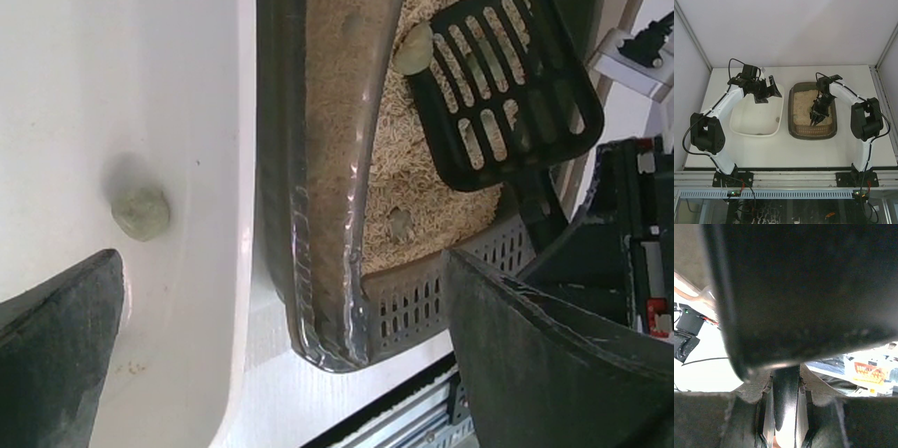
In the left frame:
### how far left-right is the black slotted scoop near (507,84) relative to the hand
13.6 cm right to line up with the black slotted scoop near (507,84).

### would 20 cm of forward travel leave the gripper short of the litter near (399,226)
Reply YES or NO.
NO

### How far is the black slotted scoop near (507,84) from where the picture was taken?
Its depth is about 32.8 cm.

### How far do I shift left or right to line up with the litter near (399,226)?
Something like 8.2 cm right.

